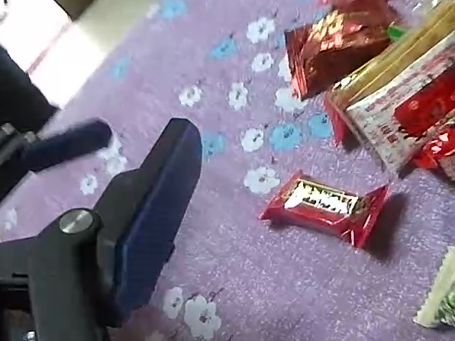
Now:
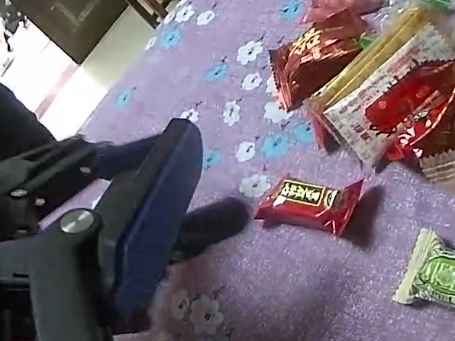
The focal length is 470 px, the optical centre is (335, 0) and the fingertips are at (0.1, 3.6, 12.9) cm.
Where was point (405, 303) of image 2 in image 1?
[427, 326]
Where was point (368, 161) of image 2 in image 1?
[392, 165]
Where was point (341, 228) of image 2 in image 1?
[361, 239]
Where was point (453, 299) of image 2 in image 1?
out of view
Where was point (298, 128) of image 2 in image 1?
[312, 120]
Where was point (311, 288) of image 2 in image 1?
[321, 300]
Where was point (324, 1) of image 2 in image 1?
out of view
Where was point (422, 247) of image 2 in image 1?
[450, 267]
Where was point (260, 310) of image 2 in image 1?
[262, 318]
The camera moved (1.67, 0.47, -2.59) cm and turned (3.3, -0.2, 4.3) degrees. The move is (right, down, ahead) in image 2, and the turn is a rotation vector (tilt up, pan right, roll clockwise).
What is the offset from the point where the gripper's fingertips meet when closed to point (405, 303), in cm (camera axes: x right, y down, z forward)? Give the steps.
In image 1: (427, 326)
Lens distortion: too large to triangulate
Depth: about 17.0 cm
Right of the camera: about 3.0 cm
Down from the camera: about 13.0 cm
From the fingertips = (right, down, depth) - fingertips = (3.0, 13.0, 17.0) - (0.1, 3.6, 12.9) = (2.9, 9.4, 4.1) cm
Between the fingers? no
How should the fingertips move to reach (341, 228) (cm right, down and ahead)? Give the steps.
In image 1: (361, 239)
Lens distortion: significant, but it mostly cancels in the depth
With the camera's turn undone = (361, 239) rotated by (-3.3, 0.2, -4.3) degrees = (383, 271)
Disparity in y = 271 - 228 = 43 px
Pixels from centre = 271 - 0 = 271 px
Depth = (focal length * move down - pixels from centre * move ahead) / disparity = (470 * 0.47 - 271 * (-2.59)) / 43 = (220.9 - (-701.89)) / 43 = 922.79 / 43 = 21.5 cm
Right of the camera: about 0.3 cm
Down from the camera: about 11.4 cm
From the fingertips = (right, down, depth) - fingertips = (0.3, 11.4, 21.5) - (0.1, 3.6, 12.9) = (0.2, 7.8, 8.6) cm
Between the fingers? no
